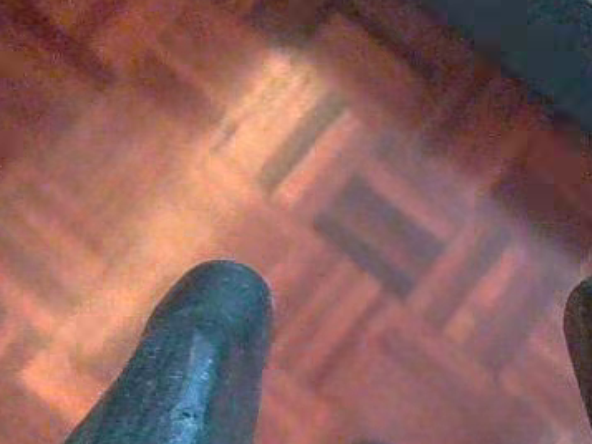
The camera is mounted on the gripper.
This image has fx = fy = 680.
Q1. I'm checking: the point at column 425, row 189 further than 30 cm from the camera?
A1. yep

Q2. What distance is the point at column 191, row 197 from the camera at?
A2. 69.6 cm

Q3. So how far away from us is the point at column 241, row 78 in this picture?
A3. 71.9 cm

